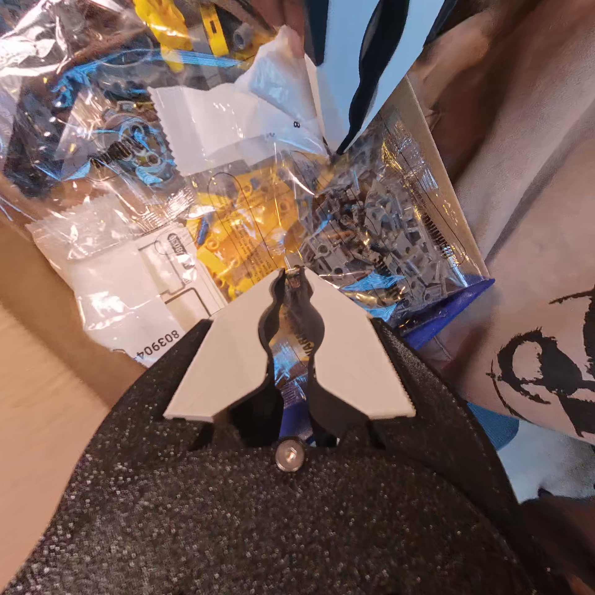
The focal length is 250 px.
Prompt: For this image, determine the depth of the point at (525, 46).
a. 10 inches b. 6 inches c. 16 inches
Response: b. 6 inches

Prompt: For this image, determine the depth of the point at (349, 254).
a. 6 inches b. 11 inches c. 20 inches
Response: a. 6 inches

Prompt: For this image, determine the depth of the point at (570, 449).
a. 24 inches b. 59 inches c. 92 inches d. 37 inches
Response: b. 59 inches

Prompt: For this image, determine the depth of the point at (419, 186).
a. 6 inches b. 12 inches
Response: a. 6 inches

